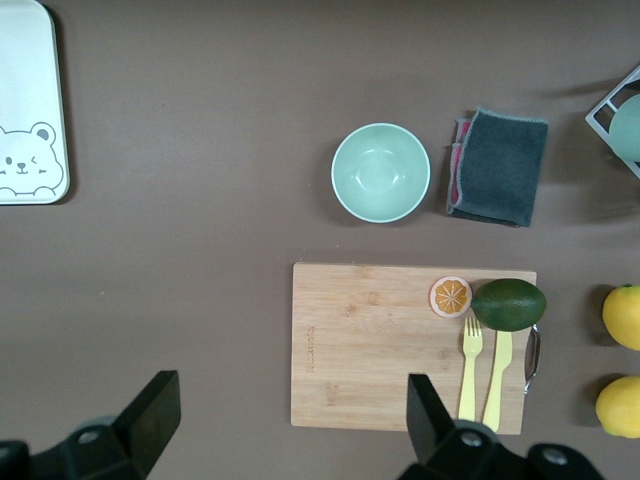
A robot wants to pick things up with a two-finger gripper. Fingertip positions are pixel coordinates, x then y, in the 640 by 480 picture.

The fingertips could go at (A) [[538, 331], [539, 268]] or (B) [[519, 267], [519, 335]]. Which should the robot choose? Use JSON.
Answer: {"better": "B", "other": "slips"}

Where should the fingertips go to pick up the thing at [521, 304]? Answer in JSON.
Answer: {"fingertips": [[504, 270], [505, 333]]}

